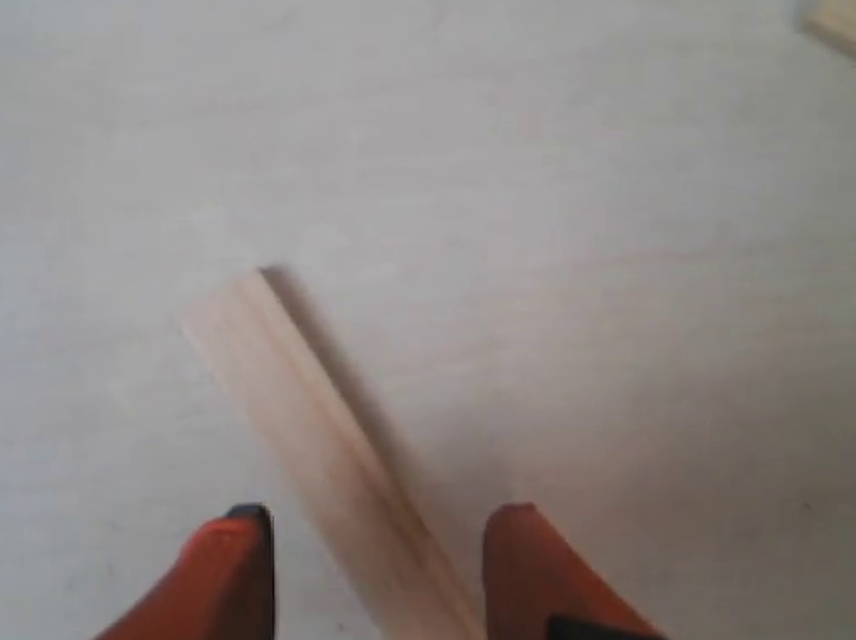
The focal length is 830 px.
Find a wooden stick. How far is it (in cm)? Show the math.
Pixel: (251, 343)
Endpoints: (335, 555), (411, 506)
Apparent size = √((411 - 335)² + (555 - 506)²) = 90 px
Physical size ≈ 1.7 cm
Depth = focal length × physical size / apparent size = 830 × 1.7 / 90 = 15.7 cm
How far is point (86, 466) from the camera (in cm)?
15.6
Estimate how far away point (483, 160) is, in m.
0.165
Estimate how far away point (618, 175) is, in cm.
16.9
